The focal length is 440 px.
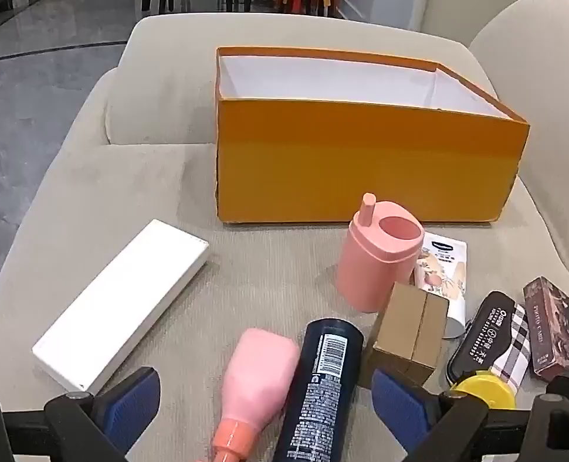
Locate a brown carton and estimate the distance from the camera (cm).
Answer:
(409,333), 26.7 cm

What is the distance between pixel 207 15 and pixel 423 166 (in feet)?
1.559

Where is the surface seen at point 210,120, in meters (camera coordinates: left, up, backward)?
(0.092, 0.140, -0.536)

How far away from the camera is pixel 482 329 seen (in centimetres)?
31.7

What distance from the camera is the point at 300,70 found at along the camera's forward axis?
19.35 inches

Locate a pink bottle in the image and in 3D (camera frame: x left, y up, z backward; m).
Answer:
(258,389), at (0.015, -0.095, -0.252)

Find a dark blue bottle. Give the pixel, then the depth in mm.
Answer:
(315,406), 254 mm

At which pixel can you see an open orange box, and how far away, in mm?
(365, 160), 357 mm

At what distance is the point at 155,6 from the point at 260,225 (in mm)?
2477

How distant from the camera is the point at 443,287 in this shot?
335 mm

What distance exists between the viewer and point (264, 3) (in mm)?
2437

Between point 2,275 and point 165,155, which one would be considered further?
point 165,155

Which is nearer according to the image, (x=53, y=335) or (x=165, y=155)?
(x=53, y=335)

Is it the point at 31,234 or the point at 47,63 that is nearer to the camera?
the point at 31,234

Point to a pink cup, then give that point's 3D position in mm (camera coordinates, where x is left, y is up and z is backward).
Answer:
(374, 260), at (-64, -20, -305)

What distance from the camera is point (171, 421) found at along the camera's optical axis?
0.260 meters

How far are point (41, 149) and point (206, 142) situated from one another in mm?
873

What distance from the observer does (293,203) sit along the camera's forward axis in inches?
14.91

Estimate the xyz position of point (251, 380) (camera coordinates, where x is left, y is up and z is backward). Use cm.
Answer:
(2.0, -9.0, -25.4)

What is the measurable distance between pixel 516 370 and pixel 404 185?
0.607 ft

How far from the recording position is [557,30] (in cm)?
52.4

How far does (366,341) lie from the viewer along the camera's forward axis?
31.7 cm

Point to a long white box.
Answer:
(123, 303)
